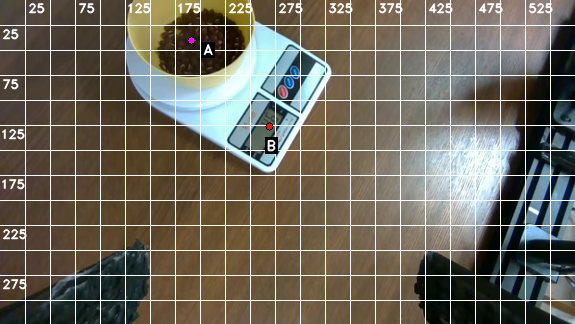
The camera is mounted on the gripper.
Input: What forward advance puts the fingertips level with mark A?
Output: 0.266 m
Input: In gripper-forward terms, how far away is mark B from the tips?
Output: 0.242 m
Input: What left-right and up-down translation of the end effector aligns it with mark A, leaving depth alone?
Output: 0.103 m to the left, 0.052 m up
